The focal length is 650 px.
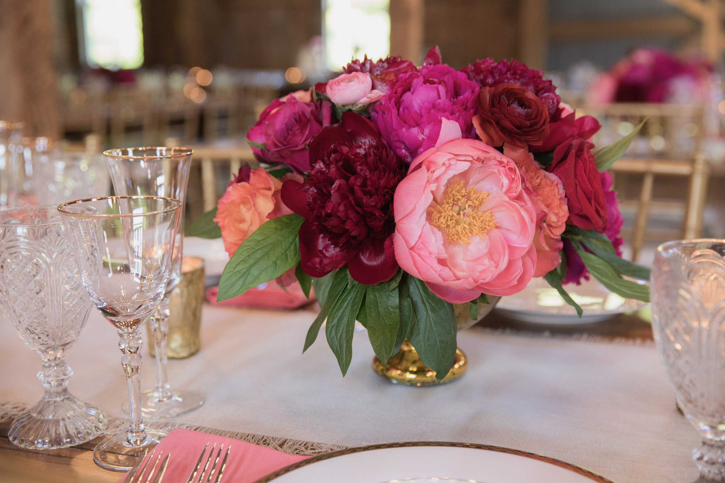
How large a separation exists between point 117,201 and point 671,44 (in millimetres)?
7048

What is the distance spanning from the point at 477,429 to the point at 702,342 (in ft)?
0.80

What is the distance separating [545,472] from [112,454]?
1.17 feet

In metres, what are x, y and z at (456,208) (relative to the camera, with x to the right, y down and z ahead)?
(0.08, -0.03, 0.54)

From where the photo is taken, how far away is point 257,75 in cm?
658

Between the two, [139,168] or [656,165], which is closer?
[139,168]

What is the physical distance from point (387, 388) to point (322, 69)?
6346mm

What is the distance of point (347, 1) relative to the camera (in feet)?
26.6

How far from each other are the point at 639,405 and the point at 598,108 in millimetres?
1980

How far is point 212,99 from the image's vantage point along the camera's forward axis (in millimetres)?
5230

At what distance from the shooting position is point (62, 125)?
3432mm

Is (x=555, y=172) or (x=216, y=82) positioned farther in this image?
(x=216, y=82)

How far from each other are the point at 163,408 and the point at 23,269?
0.19m

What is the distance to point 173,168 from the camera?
0.67m

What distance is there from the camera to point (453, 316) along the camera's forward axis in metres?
0.60

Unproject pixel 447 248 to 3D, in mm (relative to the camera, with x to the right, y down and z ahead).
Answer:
(70, 6, 539)

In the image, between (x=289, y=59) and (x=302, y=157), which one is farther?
(x=289, y=59)

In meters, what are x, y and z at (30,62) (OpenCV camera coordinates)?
(-1.33, -0.71, 2.61)

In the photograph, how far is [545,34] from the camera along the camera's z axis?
271 inches

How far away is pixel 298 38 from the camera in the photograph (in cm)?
812

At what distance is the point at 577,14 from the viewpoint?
6.81 m

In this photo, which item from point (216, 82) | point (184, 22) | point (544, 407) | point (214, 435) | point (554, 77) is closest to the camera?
point (214, 435)

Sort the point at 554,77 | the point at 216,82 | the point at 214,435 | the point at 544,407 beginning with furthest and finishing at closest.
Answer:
the point at 216,82
the point at 554,77
the point at 544,407
the point at 214,435
